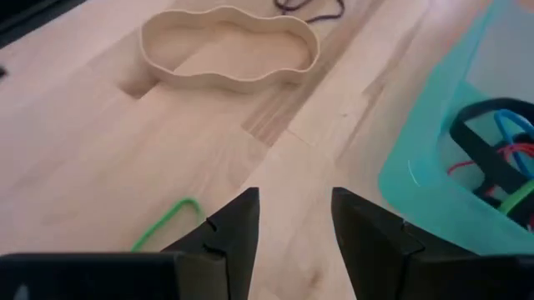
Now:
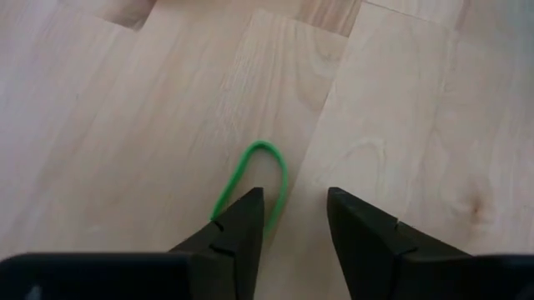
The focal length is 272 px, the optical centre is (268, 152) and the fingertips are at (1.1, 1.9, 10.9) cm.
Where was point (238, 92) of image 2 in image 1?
[188, 162]
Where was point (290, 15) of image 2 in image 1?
[238, 123]
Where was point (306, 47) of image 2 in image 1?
[241, 147]
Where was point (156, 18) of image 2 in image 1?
[150, 97]
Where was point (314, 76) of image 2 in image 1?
[241, 166]
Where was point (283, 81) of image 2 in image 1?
[220, 163]
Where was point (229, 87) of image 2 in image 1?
[183, 157]
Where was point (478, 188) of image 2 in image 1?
[321, 266]
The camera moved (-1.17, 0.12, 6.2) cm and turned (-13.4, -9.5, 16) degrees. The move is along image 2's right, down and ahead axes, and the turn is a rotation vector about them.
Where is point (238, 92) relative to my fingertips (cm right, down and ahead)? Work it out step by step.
Match in image 1: (188, 162)
Lens distortion: small
Without the rotation = (188, 162) rotated by (13.4, 9.5, -16) degrees = (231, 114)
Disparity in y = 114 - 92 = 22 px
Pixels from centre = 114 - 152 = -38 px
Depth = (focal length × move down - pixels from centre × move ahead) / disparity = (272 × 0.12 - (-38) × 6.2) / 22 = (32.64 - (-235.6)) / 22 = 268.24 / 22 = 12.2 cm
Right of the camera = (x - centre x) × depth / focal length = (238 - 268) × 12.2 / 272 = -1.3 cm
Down from the camera = (y - centre y) × depth / focal length = (92 - 152) × 12.2 / 272 = -2.7 cm
Offset = (right, down, depth) - fingertips = (-1.3, -2.7, 12.2) - (1.1, 1.9, 10.9) = (-2.4, -4.6, 1.3) cm
Would closing now pinch that exact spot? no
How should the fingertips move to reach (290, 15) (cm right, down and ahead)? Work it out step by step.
Match in image 1: (238, 123)
Lens distortion: small
Without the rotation = (238, 123) rotated by (13.4, 9.5, -16) degrees = (266, 61)
Disparity in y = 61 - 15 = 46 px
Pixels from centre = 61 - 152 = -91 px
Depth = (focal length × move down - pixels from centre × move ahead) / disparity = (272 × 0.12 - (-91) × 6.2) / 46 = (32.64 - (-564.2)) / 46 = 596.84 / 46 = 13.0 cm
Right of the camera = (x - centre x) × depth / focal length = (290 - 268) × 13.0 / 272 = 1.1 cm
Down from the camera = (y - centre y) × depth / focal length = (15 - 152) × 13.0 / 272 = -6.5 cm
Offset = (right, down, depth) - fingertips = (1.1, -6.5, 13.0) - (1.1, 1.9, 10.9) = (0.0, -8.4, 2.1) cm
Would closing now pinch that exact spot? no
